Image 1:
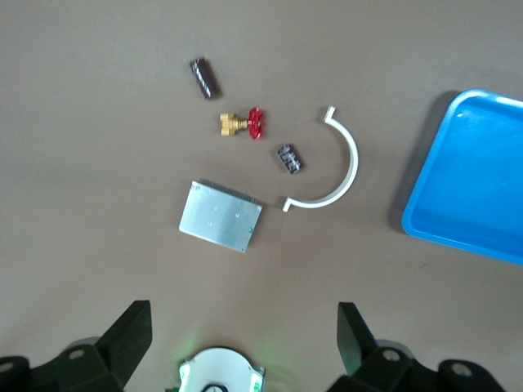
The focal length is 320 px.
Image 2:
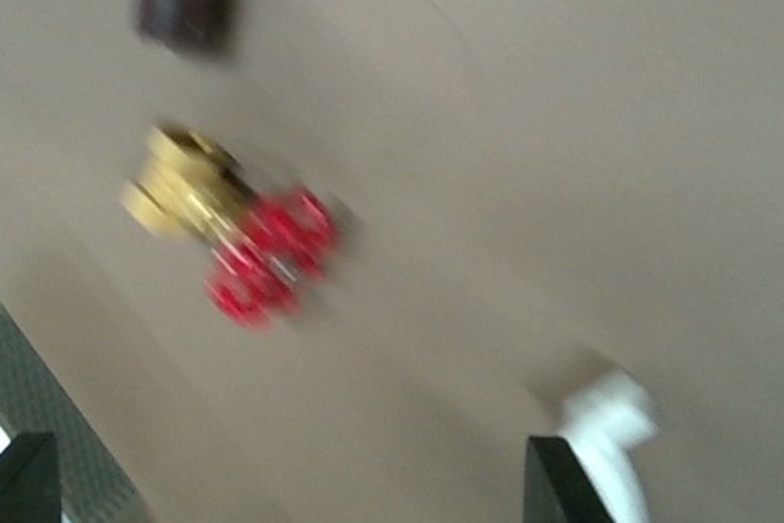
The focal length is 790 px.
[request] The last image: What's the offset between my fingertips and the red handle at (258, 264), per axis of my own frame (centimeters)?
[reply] left 1.7, up 2.5, forward 9.9
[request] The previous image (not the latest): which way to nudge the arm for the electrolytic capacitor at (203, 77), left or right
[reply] left
